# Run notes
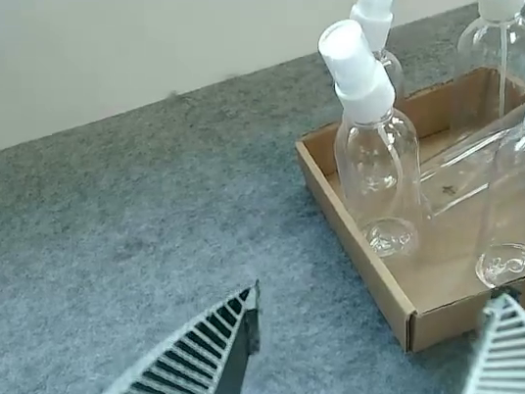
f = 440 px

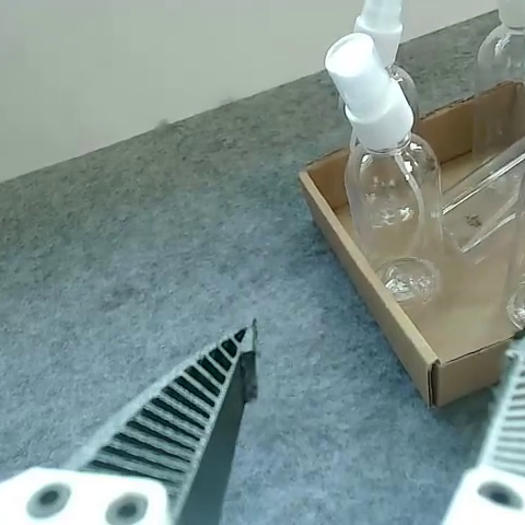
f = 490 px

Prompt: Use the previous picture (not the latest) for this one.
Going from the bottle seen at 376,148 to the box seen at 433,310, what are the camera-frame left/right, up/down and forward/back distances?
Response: 0.9 inches to the right, 3.0 inches down and 0.5 inches back

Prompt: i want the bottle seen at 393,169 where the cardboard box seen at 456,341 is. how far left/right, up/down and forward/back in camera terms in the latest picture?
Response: 1.6 inches to the right, 3.1 inches down and 1.4 inches forward

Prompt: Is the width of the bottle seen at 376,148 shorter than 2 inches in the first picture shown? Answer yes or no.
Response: yes

